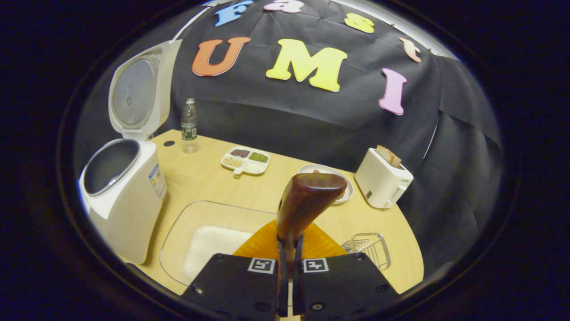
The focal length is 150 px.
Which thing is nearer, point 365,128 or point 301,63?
point 301,63

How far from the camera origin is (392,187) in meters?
0.347

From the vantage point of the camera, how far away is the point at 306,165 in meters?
0.534

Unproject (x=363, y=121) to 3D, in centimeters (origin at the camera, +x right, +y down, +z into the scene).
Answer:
(38.7, -24.1, 62.4)

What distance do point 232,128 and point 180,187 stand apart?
459 mm

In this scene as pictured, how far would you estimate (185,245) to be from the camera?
0.169 m

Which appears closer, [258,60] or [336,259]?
[336,259]

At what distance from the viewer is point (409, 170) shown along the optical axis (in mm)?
697

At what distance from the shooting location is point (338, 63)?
510mm

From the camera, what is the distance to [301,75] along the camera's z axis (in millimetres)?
554

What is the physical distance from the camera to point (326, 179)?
0.080 metres

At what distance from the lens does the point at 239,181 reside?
0.410 meters

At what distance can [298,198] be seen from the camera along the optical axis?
74mm

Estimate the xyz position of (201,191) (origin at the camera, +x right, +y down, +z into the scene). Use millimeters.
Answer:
(-232, 88, 330)

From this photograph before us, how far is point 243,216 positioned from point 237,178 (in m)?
0.168

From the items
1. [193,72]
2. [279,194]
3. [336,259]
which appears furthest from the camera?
[193,72]

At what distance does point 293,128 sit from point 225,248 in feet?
2.022

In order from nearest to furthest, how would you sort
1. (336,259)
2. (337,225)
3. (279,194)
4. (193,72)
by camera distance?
(336,259) → (337,225) → (279,194) → (193,72)

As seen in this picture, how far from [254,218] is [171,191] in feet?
0.829

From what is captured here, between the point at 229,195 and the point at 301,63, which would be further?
the point at 301,63

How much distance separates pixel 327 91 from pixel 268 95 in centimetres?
28.4

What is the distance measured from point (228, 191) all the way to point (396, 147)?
0.872 meters

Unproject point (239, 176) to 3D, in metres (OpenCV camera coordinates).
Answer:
(-0.150, 0.049, 0.431)
